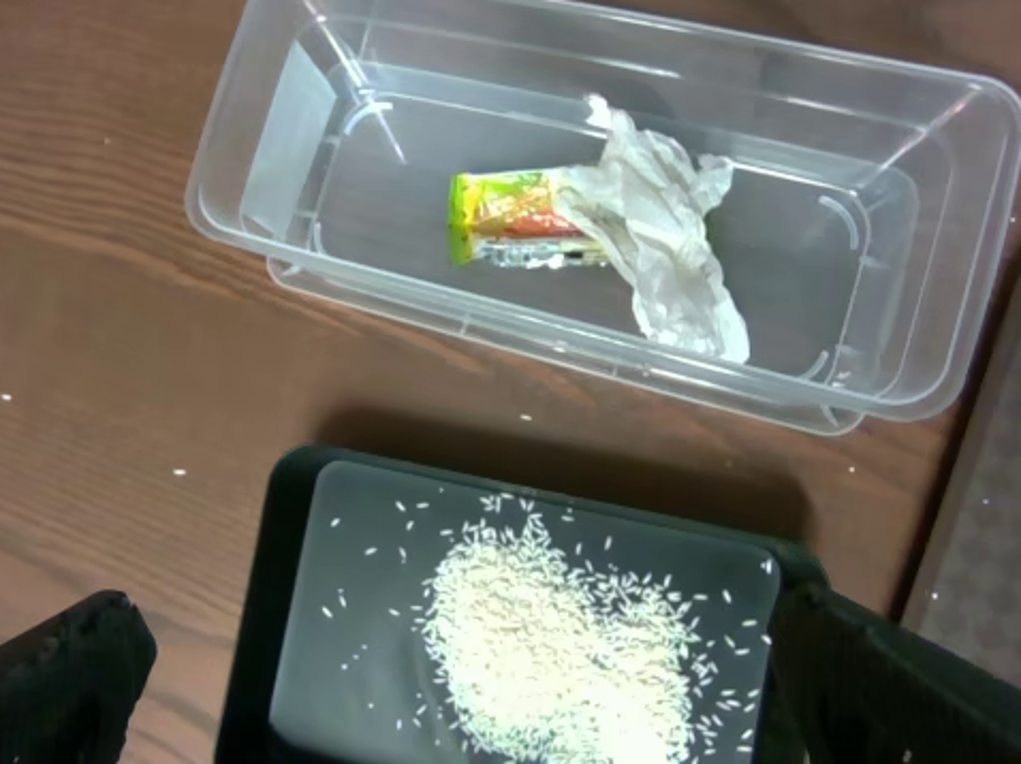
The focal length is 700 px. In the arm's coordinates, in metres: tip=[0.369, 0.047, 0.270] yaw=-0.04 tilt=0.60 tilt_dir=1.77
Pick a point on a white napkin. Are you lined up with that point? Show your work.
White napkin: at (639, 199)
Where the gripper would land if it went straight down: (531, 508)
Offset right in the picture ~ 0.052 m
Offset up in the picture ~ 0.145 m
Picture right, in the arm's axes = (cos(yaw), sin(yaw)) = (cos(-0.04), sin(-0.04)) = (0.999, -0.040)
Picture up, in the arm's axes = (-sin(yaw), cos(yaw)) = (0.040, 0.999)
Move = offset right * picture right + offset up * picture up = 0.052 * (0.999, -0.040) + 0.145 * (0.040, 0.999) = (0.058, 0.143) m
Goal = tip + move = (0.369, 0.047) + (0.058, 0.143) = (0.427, 0.190) m
Distance to move = sqrt(0.058**2 + 0.143**2) = 0.154 m
Lined up (within 0.02 m)? 0.154 >= 0.02, so no
